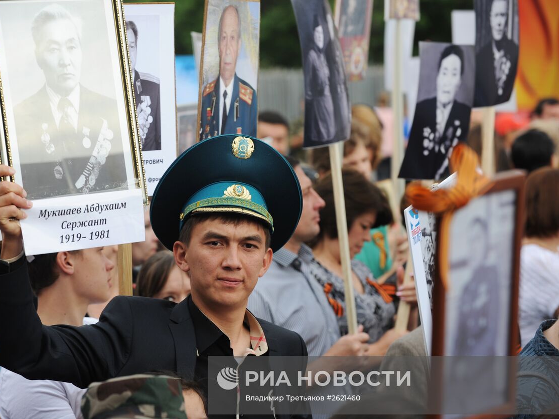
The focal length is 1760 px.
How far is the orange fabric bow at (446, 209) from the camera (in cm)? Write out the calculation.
Endpoints: (464, 144), (444, 288)
Actual size ≈ 27.7 cm
Apparent size = √((464 - 444)² + (288 - 144)²) = 145 px
Depth = focal length · actual size / apparent size = 1760 · 27.7 / 145 = 336.2 cm
